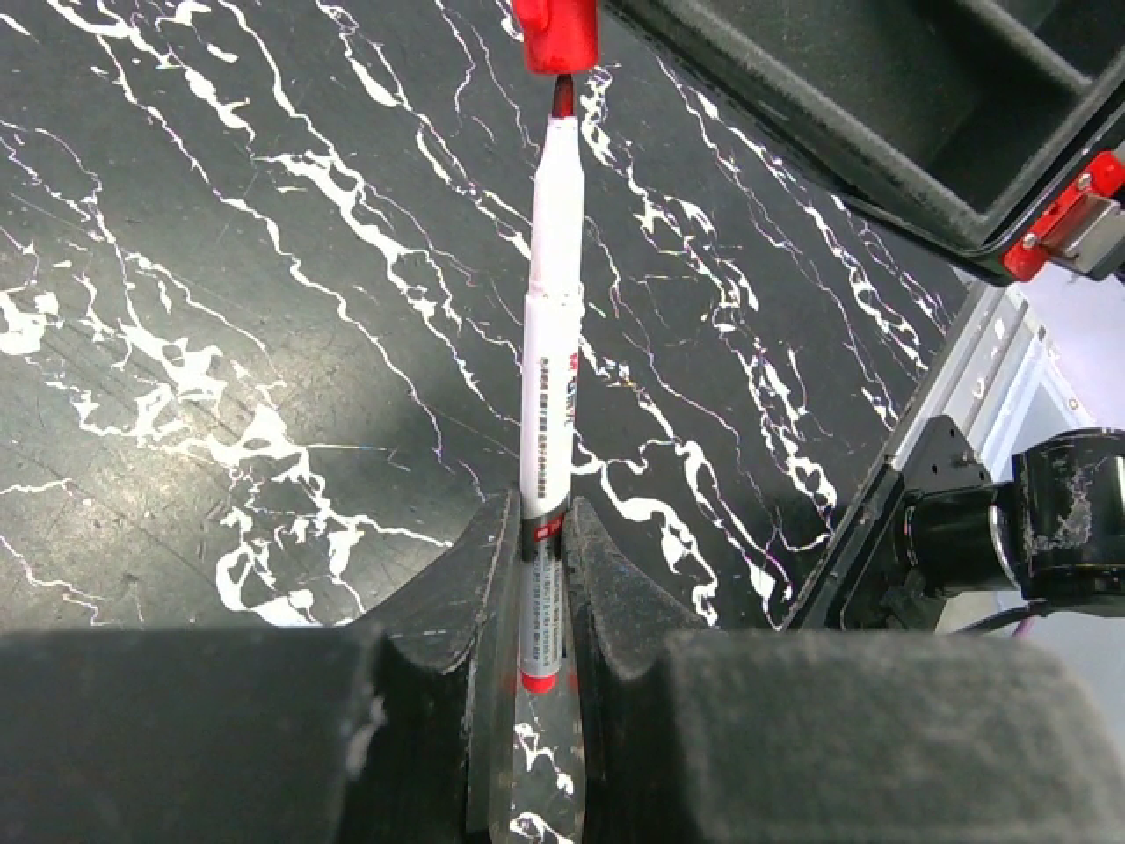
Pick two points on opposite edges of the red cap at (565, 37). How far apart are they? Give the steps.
Physical span ≈ 1.0 cm
Opposite edges: (524, 37), (596, 37)
Apparent span = 596 - 524 = 72 px
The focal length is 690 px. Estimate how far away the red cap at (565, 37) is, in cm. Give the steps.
Depth = focal length · physical span / apparent span = 690 · 1.0 / 72 = 9.6 cm
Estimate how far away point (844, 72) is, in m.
0.100
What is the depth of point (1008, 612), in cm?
42.1
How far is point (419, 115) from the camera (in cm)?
32.6
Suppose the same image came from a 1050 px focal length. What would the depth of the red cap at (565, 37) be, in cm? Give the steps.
Depth = focal length · physical span / apparent span = 1050 · 1.0 / 72 = 14.6 cm
